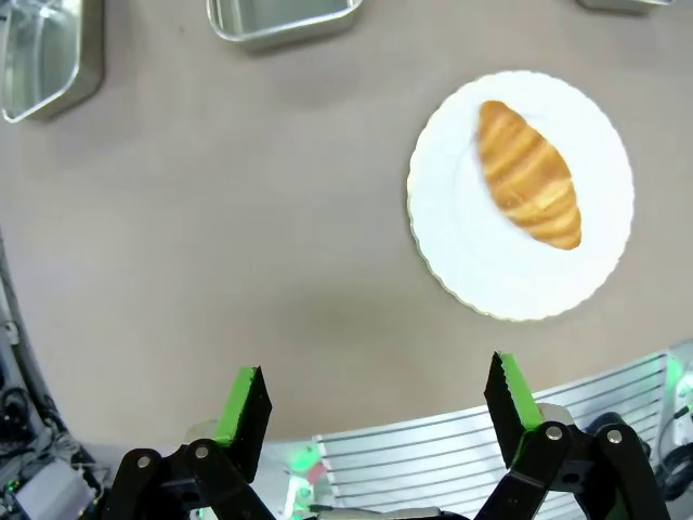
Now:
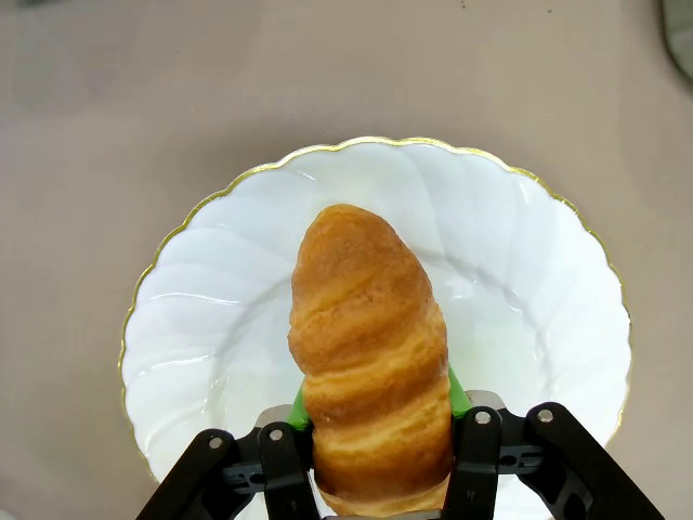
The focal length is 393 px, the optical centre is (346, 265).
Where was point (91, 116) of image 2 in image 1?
[351, 105]
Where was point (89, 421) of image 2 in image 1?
[383, 273]
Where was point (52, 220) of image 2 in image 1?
[342, 160]
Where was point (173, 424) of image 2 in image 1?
[442, 232]
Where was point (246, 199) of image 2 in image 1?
[447, 112]
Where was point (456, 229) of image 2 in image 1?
[521, 100]
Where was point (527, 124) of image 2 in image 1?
[527, 55]
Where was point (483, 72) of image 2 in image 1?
[503, 42]
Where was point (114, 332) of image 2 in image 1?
[395, 202]
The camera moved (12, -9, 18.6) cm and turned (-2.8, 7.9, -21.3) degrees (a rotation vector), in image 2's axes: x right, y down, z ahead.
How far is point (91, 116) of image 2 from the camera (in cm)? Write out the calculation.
Same point in image 1: (351, 105)
Lens distortion: too large to triangulate
Depth by eye ~ 13.1 cm
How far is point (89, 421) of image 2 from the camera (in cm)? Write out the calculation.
Same point in image 1: (383, 273)
Lens distortion: too large to triangulate
Depth by eye ~ 16.5 cm
